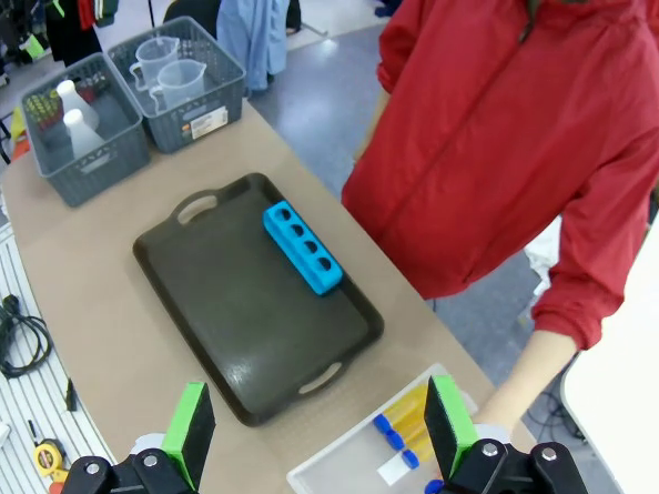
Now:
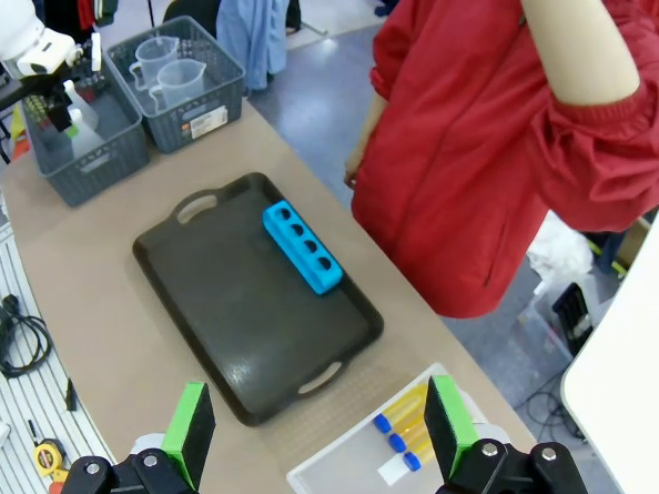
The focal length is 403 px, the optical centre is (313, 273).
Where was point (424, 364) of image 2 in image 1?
[424, 365]
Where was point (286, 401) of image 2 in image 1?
[287, 401]
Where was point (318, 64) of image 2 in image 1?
[318, 65]
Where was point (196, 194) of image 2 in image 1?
[197, 195]
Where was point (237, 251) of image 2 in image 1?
[238, 251]
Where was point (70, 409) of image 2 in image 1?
[70, 409]
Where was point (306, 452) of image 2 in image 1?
[306, 452]
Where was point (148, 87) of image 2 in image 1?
[148, 87]
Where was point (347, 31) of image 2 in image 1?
[347, 32]
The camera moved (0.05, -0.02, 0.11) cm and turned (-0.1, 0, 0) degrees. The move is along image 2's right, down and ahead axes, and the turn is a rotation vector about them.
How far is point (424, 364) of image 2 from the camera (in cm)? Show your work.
Same point in image 1: (424, 365)
Lens distortion: small
Without the rotation = (424, 365) rotated by (0.1, 0, 0) degrees = (424, 364)
Disparity in x = 424 - 424 = 0 px, too small to triangulate
Estimated depth ~ 66.3 cm
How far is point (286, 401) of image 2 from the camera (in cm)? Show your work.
Same point in image 1: (287, 401)
Lens distortion: small
Without the rotation = (287, 401) rotated by (0.1, 0, 0) degrees = (287, 400)
Disparity in x = 287 - 286 = 1 px, too small to triangulate
Estimated depth ~ 60.7 cm
